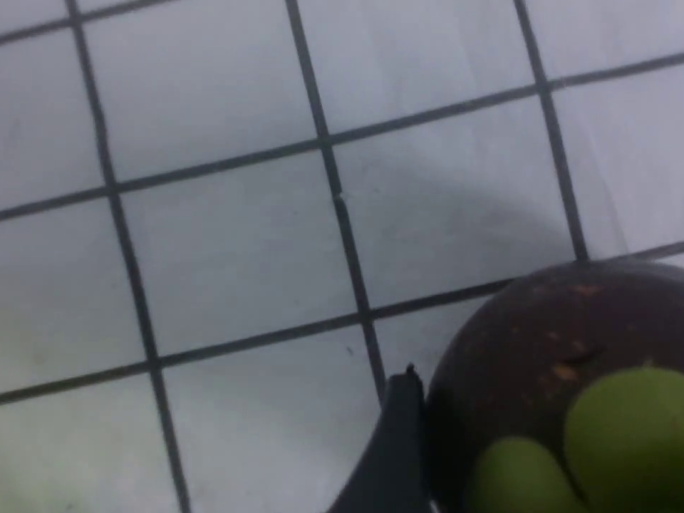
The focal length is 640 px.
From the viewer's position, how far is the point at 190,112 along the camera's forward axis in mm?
156

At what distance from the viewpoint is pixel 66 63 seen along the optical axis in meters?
0.160

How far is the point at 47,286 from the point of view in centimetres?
15.7

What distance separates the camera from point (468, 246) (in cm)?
15.0

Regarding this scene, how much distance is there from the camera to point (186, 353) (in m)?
0.154

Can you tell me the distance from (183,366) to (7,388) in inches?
1.71

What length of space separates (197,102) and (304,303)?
0.055 m

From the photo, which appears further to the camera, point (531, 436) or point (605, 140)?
point (605, 140)

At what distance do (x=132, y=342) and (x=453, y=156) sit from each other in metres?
0.088

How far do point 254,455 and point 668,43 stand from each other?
0.136 meters

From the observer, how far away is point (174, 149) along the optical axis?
0.156m

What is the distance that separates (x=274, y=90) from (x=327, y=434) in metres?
0.082

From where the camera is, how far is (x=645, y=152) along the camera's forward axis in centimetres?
14.8

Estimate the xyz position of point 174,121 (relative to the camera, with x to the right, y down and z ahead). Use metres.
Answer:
(-0.040, -0.032, 0.157)

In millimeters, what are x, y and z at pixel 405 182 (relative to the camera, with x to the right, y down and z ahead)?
(15, -17, 152)

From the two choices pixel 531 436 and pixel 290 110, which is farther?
pixel 290 110

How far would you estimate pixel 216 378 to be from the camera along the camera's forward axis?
153 millimetres

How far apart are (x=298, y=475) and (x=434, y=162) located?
0.263ft

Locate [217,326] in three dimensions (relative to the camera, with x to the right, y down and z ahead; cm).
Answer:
(-2.9, 1.7, 15.3)

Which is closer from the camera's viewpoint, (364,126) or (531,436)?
(531,436)

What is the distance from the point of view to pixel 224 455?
0.500ft
